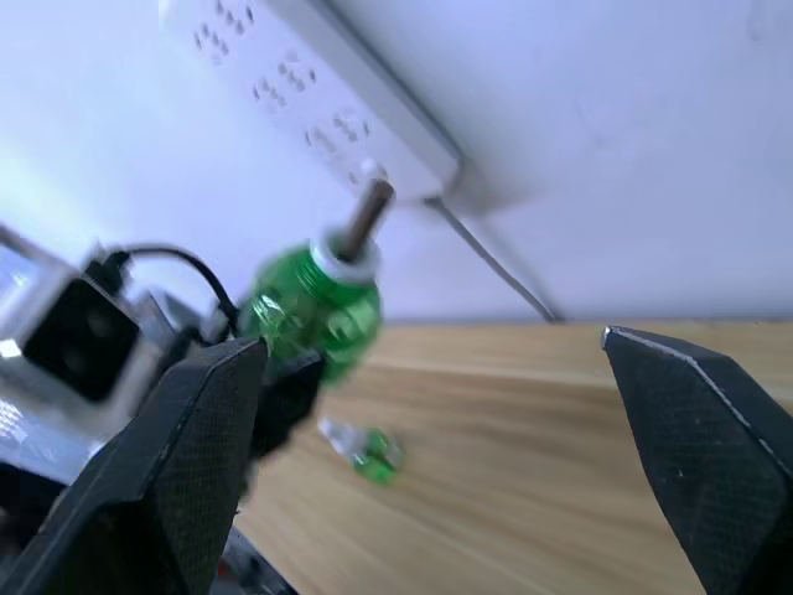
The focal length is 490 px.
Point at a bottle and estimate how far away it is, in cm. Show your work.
Location: (376, 455)
Edges: (349, 461), (370, 429)
Span in pixels = √((370 - 349)² + (461 - 429)²) = 38 px
True span ≈ 3.6 cm
Distance from the camera = focal length · true span / span in pixels = 490 · 3.6 / 38 = 46.4 cm
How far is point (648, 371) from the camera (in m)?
0.087
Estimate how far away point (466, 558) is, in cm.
37.5
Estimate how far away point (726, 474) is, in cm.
6.6
